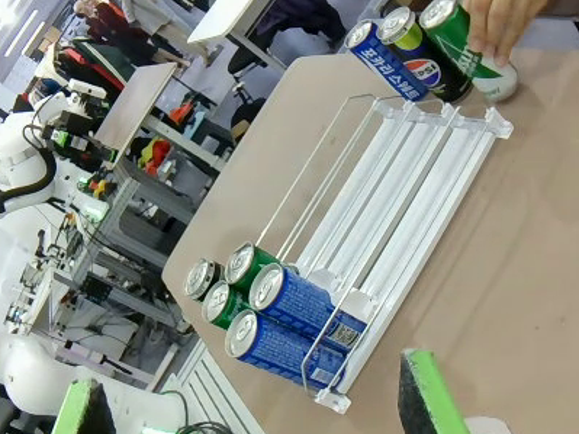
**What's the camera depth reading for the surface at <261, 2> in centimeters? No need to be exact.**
200 cm

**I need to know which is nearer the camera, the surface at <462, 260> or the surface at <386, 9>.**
the surface at <462, 260>

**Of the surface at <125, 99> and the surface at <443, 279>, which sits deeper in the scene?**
the surface at <125, 99>

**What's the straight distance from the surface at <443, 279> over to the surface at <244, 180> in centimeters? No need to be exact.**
59 cm

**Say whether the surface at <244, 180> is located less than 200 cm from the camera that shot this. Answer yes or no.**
yes

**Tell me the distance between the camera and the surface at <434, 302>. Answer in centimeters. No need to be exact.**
54 cm

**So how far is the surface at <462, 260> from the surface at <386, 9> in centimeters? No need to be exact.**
258 cm

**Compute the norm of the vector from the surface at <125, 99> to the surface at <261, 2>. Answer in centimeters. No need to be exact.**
140 cm

